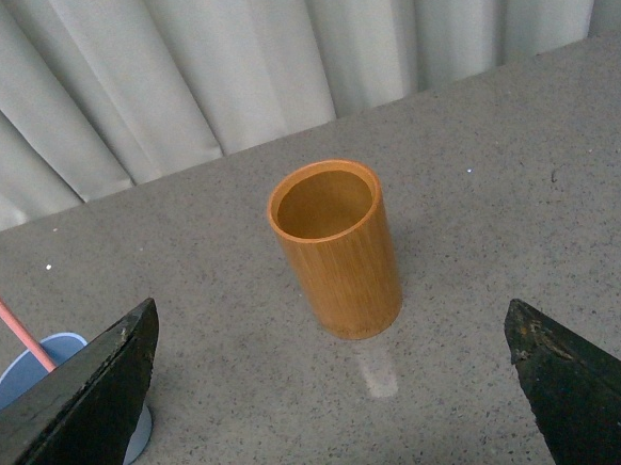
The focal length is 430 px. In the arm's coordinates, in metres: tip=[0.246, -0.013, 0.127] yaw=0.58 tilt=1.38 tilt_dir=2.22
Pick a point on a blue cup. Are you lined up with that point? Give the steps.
Blue cup: at (18, 382)
Spot straight below the gripper: below the image
Gap right in the image ≈ -0.257 m
Gap up in the image ≈ 0.084 m
Image right, in the arm's axes = (cos(yaw), sin(yaw)) = (cos(0.58), sin(0.58)) = (0.836, 0.548)
Image up, in the arm's axes = (-sin(yaw), cos(yaw)) = (-0.548, 0.836)
Move = gap right × image right + gap up × image up = -0.257 × (0.836, 0.548) + 0.084 × (-0.548, 0.836) = (-0.261, -0.071) m
Goal = tip + move = (0.246, -0.013) + (-0.261, -0.071) = (-0.015, -0.084) m
Length of the move = √((-0.261)² + (-0.071)²) = 0.270 m
Lined up (within 0.02 m)? 0.270 ≥ 0.02, so no
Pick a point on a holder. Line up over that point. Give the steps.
Holder: at (336, 252)
Spot straight below the gripper: below the image
Gap right in the image ≈ -0.017 m
Gap up in the image ≈ 0.134 m
Image right, in the arm's axes = (cos(yaw), sin(yaw)) = (cos(0.58), sin(0.58)) = (0.836, 0.548)
Image up, in the arm's axes = (-sin(yaw), cos(yaw)) = (-0.548, 0.836)
Move = gap right × image right + gap up × image up = -0.017 × (0.836, 0.548) + 0.134 × (-0.548, 0.836) = (-0.088, 0.103) m
Goal = tip + move = (0.246, -0.013) + (-0.088, 0.103) = (0.158, 0.090) m
Length of the move = √((-0.088)² + 0.103²) = 0.135 m
Lined up before moving (within 0.02 m)? 0.135 ≥ 0.02, so no
